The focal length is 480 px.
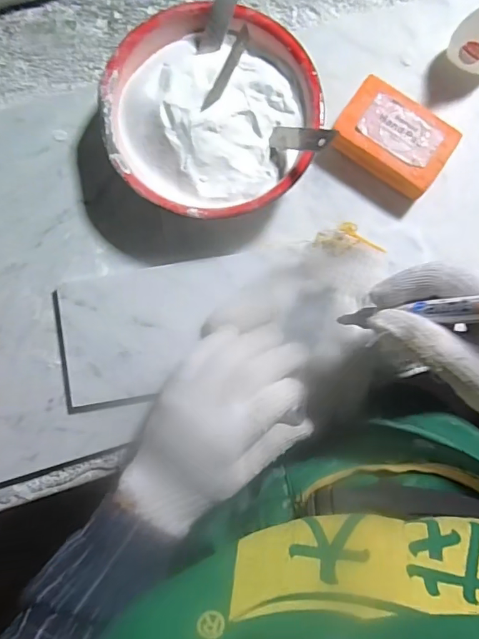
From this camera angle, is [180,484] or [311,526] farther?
[180,484]

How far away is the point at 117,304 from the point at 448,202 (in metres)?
0.29

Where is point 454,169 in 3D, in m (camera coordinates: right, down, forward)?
(0.186, -0.129, 0.400)

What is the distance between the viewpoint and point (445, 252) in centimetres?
39.6

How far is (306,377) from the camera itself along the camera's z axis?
0.37m

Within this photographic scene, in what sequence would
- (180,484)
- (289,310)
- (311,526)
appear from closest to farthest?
(311,526) → (180,484) → (289,310)

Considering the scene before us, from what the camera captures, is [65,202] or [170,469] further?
[65,202]

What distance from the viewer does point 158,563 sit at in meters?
0.33

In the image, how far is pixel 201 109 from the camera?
364mm

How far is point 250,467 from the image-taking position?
345mm

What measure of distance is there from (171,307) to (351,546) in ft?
0.74

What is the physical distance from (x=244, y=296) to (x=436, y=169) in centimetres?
18.6

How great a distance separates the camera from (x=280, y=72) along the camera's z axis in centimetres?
37.9

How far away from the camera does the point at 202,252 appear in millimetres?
410

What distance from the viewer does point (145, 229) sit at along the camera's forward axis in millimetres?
411

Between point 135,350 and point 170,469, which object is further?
point 135,350

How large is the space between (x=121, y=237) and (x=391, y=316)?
0.787ft

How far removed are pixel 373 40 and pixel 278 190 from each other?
0.18 m

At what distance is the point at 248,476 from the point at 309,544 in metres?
0.09

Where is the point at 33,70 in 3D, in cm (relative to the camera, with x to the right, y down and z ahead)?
(-18.2, -22.1, 43.3)

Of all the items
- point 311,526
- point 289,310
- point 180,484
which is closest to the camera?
point 311,526

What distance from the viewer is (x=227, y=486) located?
0.34 meters

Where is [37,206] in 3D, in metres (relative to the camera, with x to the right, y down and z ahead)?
(-0.169, -0.096, 0.415)
